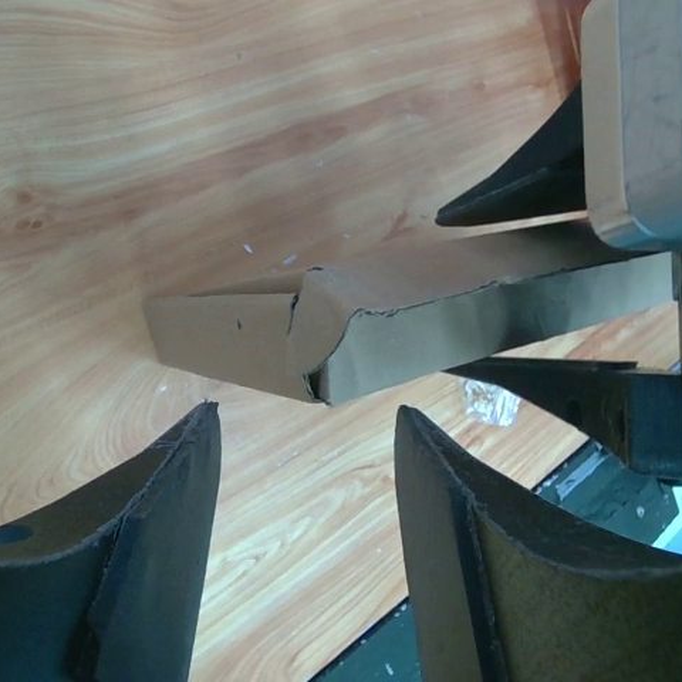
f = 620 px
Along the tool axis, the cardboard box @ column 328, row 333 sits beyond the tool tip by 2.4cm.
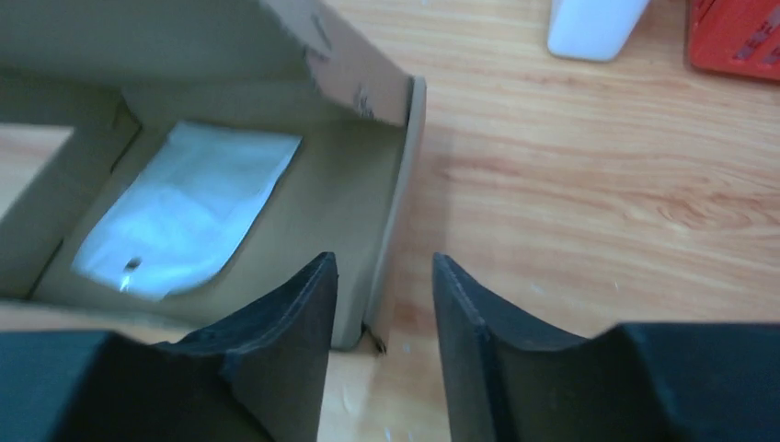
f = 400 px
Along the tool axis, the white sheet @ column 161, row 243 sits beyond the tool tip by 5.5cm.
